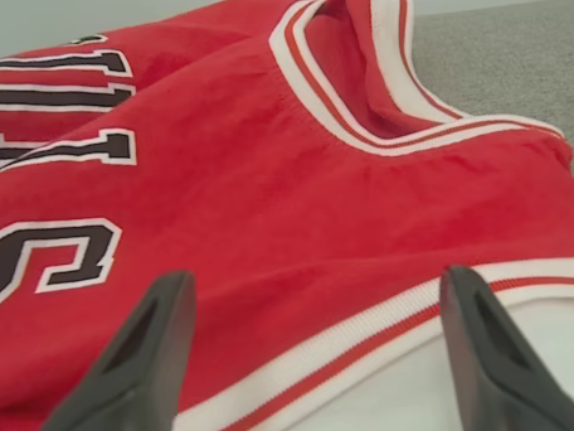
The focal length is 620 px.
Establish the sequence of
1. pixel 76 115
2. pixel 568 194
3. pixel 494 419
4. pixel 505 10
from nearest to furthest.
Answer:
pixel 494 419, pixel 568 194, pixel 76 115, pixel 505 10

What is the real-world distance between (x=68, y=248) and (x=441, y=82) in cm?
16.9

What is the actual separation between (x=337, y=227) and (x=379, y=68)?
84mm

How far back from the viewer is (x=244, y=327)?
15.7 cm

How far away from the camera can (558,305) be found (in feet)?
0.480

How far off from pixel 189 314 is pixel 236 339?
0.165 ft

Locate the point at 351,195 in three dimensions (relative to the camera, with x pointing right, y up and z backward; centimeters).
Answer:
(2.0, 0.6, -18.9)

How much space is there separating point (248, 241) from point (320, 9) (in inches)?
4.90

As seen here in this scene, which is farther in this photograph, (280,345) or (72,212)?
(72,212)

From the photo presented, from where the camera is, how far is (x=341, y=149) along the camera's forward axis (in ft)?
0.680

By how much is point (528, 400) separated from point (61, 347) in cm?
11.1

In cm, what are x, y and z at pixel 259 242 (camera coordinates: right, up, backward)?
(-0.7, -0.8, -18.1)

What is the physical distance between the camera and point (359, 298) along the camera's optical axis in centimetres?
15.4

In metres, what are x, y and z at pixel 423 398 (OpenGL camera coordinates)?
(0.031, -0.042, -0.136)

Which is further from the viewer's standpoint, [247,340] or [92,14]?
[92,14]

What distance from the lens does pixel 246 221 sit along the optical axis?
0.190 metres

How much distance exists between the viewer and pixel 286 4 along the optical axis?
279mm

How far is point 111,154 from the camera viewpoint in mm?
201

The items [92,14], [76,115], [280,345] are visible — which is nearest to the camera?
[280,345]

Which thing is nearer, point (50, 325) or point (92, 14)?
point (50, 325)

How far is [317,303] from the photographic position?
15.6 centimetres

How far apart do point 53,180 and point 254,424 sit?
99 mm

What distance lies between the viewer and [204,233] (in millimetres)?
187
